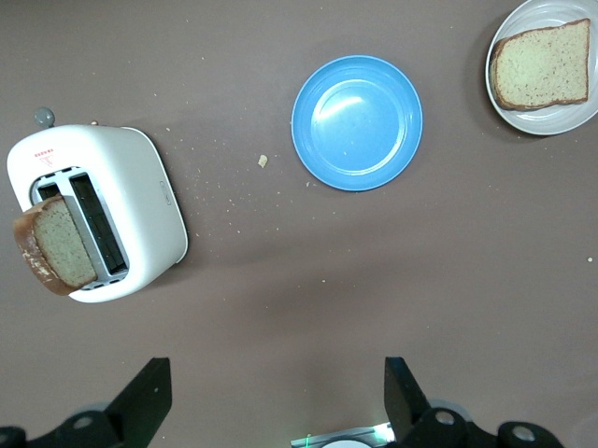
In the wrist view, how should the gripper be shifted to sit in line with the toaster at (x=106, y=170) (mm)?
Left 224 mm, up 107 mm.

